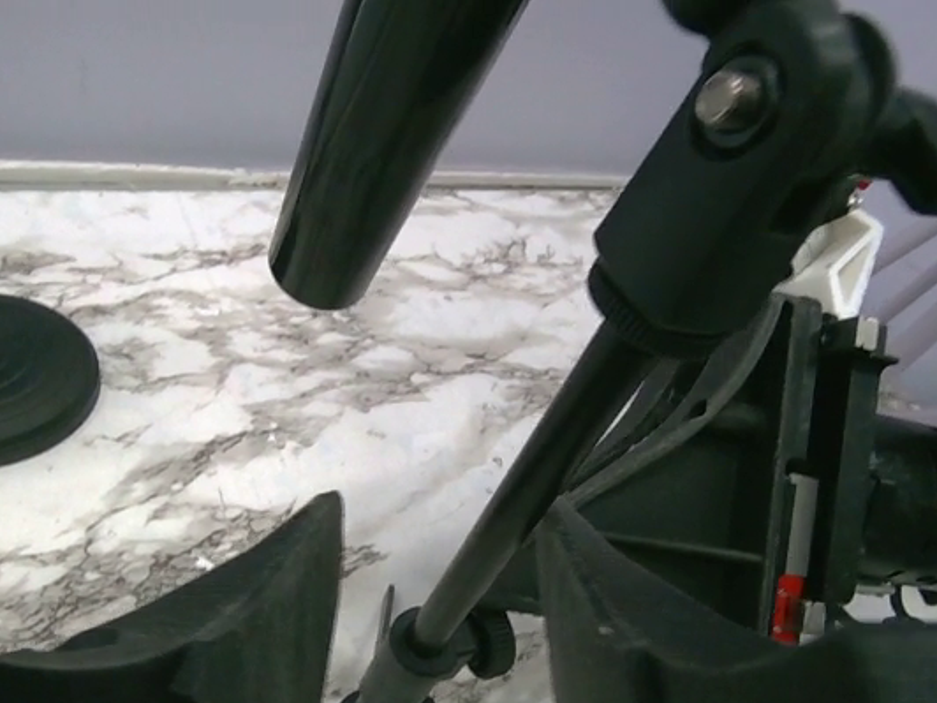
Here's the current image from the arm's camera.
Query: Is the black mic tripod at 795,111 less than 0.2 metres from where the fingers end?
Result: Yep.
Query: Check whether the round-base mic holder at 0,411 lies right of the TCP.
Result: Nope.
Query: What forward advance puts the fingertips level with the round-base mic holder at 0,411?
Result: That'd be 13.9 centimetres.
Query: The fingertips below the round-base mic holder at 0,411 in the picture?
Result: Yep.
